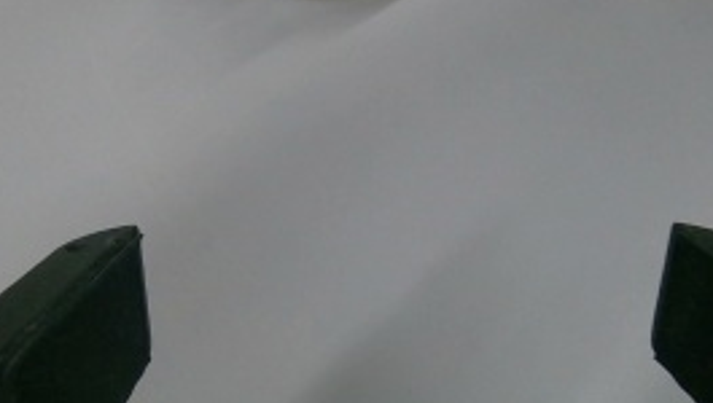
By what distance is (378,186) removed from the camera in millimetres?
189

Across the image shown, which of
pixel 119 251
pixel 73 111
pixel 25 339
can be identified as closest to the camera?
pixel 25 339

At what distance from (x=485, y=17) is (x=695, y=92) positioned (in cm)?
8.1

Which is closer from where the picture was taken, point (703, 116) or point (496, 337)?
point (496, 337)

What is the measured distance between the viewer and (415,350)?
0.16m

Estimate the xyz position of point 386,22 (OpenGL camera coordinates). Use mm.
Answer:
(12, 72, -236)

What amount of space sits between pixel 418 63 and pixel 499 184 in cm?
6.2

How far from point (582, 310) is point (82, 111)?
0.18 metres

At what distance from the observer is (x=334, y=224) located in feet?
0.59

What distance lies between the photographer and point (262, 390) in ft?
0.50

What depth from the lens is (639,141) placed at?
0.20m

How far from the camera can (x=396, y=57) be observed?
0.22m

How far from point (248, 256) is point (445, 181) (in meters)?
0.07

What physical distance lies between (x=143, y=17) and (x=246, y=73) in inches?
2.40

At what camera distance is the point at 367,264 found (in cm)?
17.3

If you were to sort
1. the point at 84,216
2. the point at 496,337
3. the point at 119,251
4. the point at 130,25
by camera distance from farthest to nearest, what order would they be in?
1. the point at 130,25
2. the point at 84,216
3. the point at 496,337
4. the point at 119,251

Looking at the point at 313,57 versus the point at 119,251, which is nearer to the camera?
the point at 119,251

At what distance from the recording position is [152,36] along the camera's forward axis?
23.9cm

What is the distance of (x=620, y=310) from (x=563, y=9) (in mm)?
130

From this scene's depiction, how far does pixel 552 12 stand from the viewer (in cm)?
23.6

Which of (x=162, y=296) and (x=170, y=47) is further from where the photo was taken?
(x=170, y=47)

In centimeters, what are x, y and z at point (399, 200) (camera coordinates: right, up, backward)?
(1.3, 0.0, -18.6)

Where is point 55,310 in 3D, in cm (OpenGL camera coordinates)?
(-3.7, -1.3, -6.9)
